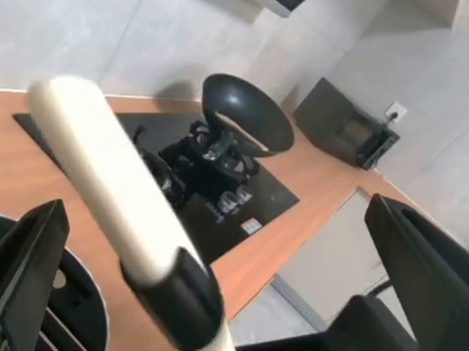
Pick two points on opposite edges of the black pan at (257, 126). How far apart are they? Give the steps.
Physical size ≈ 26.3 cm
Edges: (203, 89), (289, 148)
Apparent size = √((289 − 203)² + (148 − 89)²) = 104 px
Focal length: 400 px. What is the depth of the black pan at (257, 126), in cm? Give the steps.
Distance from the camera = focal length × physical size ÷ apparent size = 400 × 26.3 ÷ 104 = 101.2 cm
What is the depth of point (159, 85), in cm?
105.7
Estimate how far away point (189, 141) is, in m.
0.870
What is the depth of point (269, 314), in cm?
206.2
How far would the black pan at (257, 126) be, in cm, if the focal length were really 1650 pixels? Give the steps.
Distance from the camera = focal length × physical size ÷ apparent size = 1650 × 26.3 ÷ 104 = 417.3 cm
